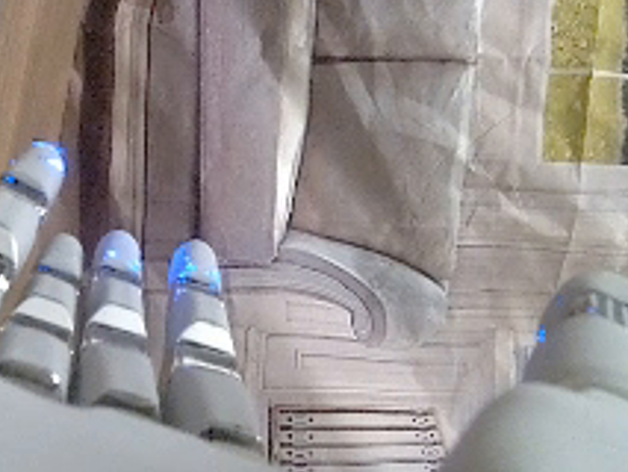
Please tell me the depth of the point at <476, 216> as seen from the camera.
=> 65.1 centimetres
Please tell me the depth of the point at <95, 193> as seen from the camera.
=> 58.1 centimetres
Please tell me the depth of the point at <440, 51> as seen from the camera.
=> 63.5 centimetres
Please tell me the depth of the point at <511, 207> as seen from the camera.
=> 64.9 centimetres
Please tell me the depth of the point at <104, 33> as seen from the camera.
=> 60.1 centimetres
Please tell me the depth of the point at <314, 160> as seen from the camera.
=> 64.9 centimetres
